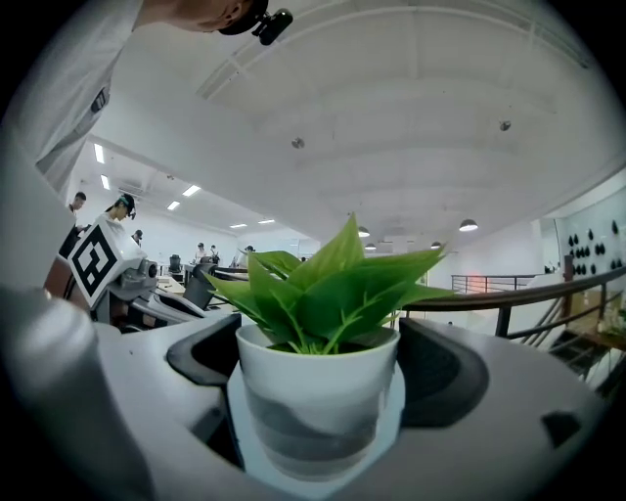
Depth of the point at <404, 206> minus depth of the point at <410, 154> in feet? My estimate is 6.5 feet.
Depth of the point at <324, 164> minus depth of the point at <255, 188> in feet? My estimate is 2.3 feet.
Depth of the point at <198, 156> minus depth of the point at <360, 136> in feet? My estimate is -2.8 feet.
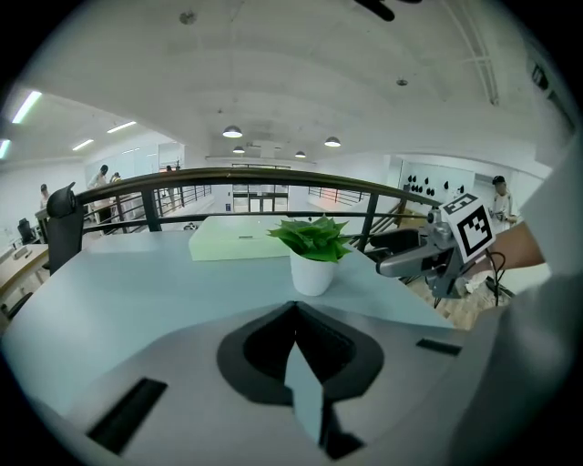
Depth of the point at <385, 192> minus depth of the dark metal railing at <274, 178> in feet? My estimate is 0.9 feet.
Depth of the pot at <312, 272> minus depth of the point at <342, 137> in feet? My estimate is -14.2 feet.
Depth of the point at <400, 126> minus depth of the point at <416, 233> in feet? My estimate is 7.7 feet.
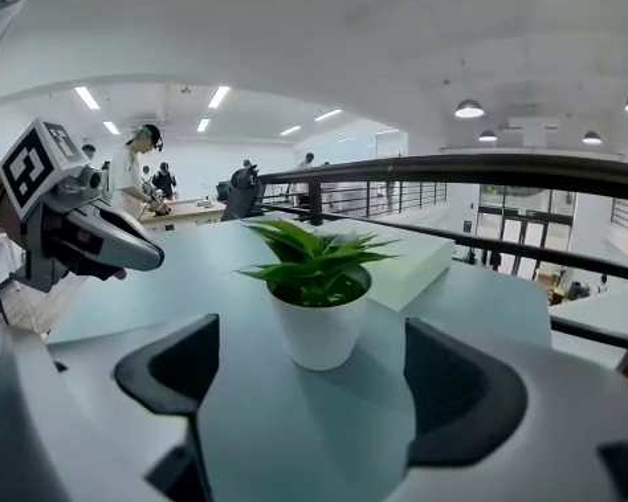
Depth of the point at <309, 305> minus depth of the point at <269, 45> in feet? My estimate is -4.9 feet.
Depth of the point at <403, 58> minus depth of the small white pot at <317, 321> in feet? My estimate is 8.2 feet.
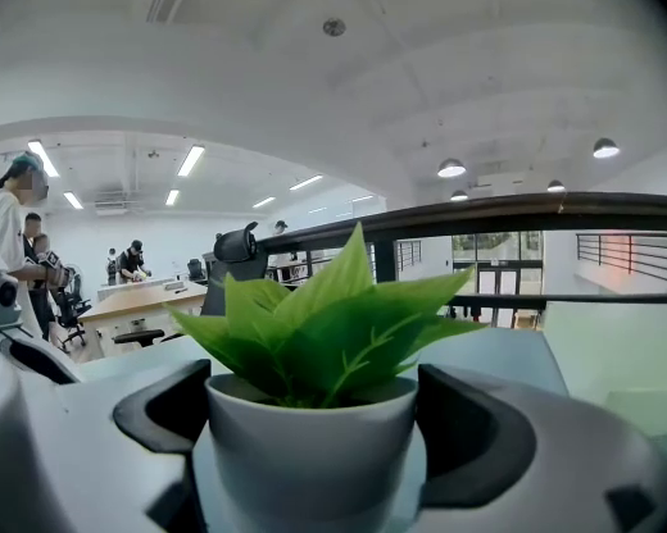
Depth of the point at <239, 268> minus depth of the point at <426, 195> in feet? My estimate is -17.7 feet.
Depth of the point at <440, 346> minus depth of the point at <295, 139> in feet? My estimate is -6.5 feet.
